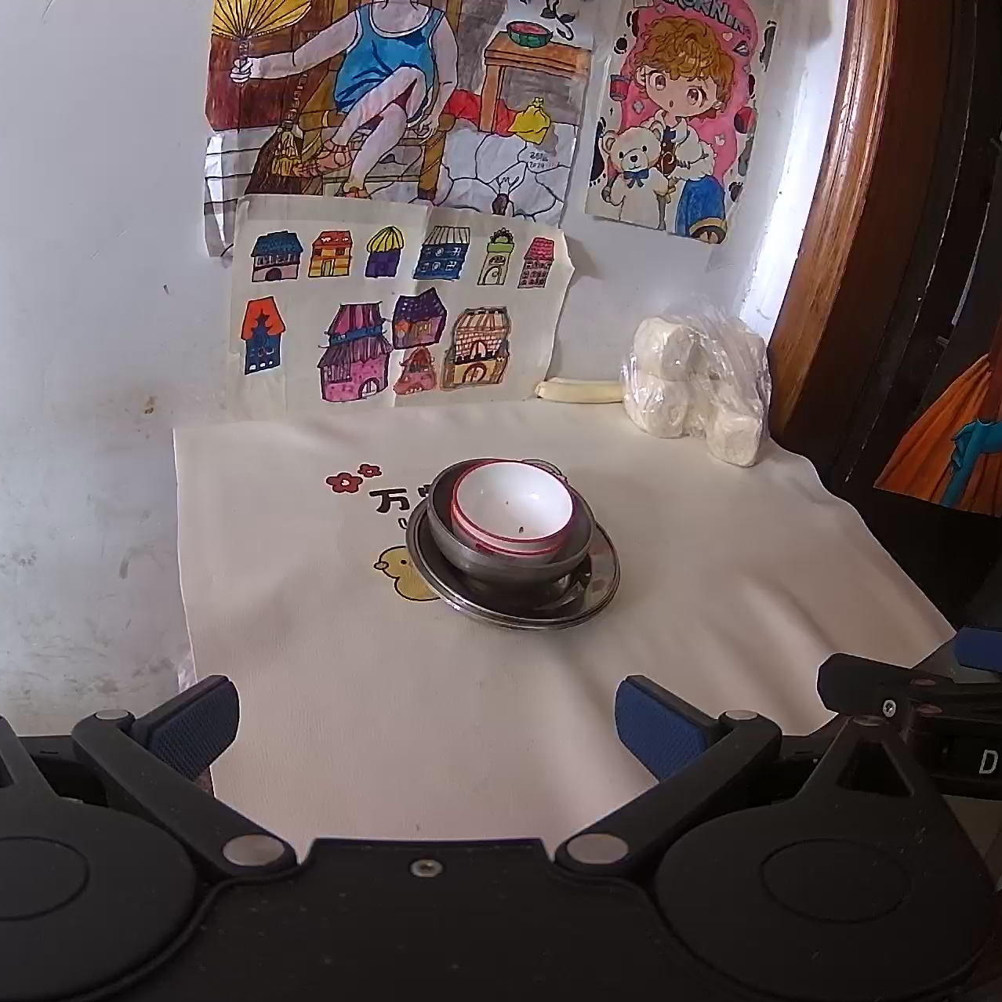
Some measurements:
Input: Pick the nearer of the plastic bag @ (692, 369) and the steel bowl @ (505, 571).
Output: The steel bowl
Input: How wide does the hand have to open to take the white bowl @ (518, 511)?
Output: 8.3 centimeters
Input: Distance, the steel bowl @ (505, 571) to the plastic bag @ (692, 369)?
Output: 40.9 centimeters
